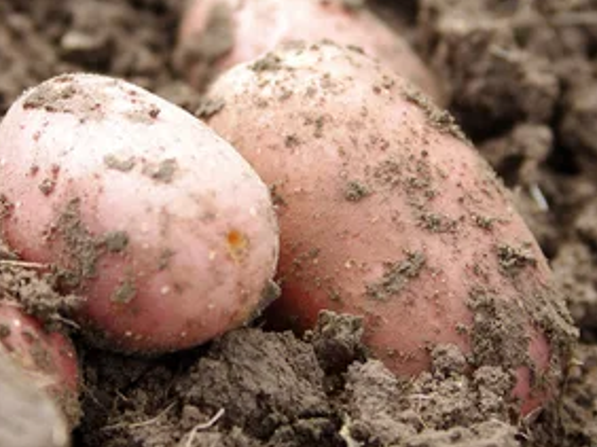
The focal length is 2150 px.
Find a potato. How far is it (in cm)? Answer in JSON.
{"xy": [390, 219], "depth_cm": 43.2}
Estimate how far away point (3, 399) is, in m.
0.36
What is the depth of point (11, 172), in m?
0.42
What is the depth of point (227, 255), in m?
0.40
